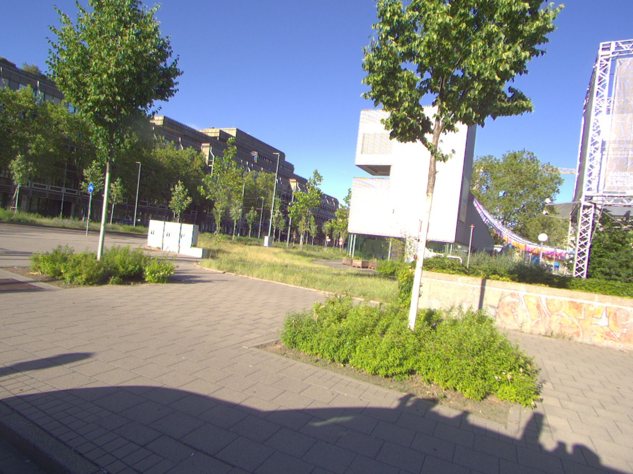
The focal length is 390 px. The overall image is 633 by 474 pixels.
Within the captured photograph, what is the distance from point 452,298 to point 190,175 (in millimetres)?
77787

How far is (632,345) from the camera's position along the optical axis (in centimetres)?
707

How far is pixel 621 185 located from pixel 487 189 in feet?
239

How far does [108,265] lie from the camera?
27.3 feet

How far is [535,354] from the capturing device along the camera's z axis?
19.9 ft

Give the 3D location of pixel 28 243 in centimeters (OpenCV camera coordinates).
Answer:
(-1125, 25, 1510)

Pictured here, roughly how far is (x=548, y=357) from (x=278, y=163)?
31.9 metres

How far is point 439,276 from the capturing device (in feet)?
28.9

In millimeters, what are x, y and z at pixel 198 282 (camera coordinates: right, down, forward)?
(-2854, 1052, 9335)

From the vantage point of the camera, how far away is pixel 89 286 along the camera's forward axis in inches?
294

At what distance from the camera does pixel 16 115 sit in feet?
160

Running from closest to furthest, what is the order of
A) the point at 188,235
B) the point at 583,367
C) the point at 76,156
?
the point at 583,367 → the point at 188,235 → the point at 76,156

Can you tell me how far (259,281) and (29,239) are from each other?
12619 mm

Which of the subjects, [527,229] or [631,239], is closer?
[631,239]

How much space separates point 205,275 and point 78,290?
4108 mm

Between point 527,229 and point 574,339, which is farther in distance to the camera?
point 527,229

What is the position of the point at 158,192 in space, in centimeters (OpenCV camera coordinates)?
(-2788, -745, 6844)

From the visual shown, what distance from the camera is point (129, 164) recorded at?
65.3 m

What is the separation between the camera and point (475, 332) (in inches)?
199

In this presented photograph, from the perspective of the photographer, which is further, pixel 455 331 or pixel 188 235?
pixel 188 235

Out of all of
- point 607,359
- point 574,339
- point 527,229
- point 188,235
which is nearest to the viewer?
point 607,359

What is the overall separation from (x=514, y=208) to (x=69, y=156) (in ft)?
237

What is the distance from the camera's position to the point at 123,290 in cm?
729
